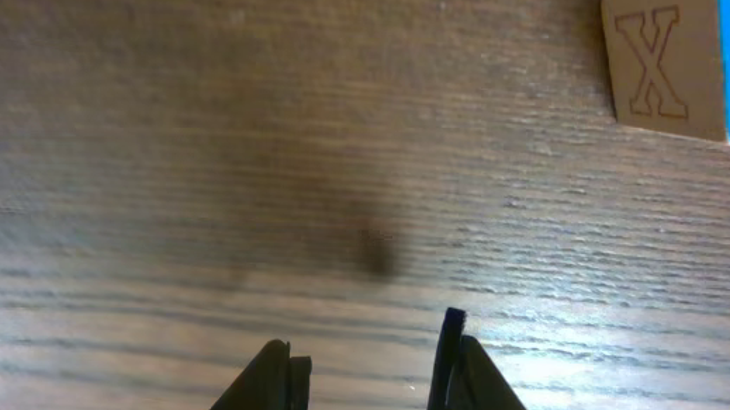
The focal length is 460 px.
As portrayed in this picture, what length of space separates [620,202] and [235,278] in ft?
0.317

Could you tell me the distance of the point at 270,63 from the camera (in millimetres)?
97

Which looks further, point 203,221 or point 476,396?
point 203,221

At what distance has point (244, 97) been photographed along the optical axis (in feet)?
0.323

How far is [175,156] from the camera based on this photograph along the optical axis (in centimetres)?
10.1

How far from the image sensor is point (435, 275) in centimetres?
11.6

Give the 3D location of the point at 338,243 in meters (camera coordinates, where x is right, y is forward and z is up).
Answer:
(-0.007, 0.111, -0.009)

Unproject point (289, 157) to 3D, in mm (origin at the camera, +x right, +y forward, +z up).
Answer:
(-17, 103, 11)

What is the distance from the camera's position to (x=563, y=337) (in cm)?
12.5

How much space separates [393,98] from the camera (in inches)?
4.02

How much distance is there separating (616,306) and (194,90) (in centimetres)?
11.9

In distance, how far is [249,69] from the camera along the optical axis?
9.7cm

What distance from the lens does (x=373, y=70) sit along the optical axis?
100 millimetres

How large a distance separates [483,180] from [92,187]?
0.091 metres

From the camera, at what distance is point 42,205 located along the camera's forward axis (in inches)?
3.95

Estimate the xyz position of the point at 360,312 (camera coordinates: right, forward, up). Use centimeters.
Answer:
(-0.1, 11.6, -2.7)

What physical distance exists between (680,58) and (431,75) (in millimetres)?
45

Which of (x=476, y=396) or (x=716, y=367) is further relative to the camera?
(x=716, y=367)

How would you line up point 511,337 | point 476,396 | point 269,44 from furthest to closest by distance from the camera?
1. point 511,337
2. point 269,44
3. point 476,396

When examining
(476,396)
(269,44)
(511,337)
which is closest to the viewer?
(476,396)

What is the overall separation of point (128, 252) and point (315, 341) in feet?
0.168

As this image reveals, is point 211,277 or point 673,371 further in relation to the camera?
point 673,371

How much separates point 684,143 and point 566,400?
7.5 cm
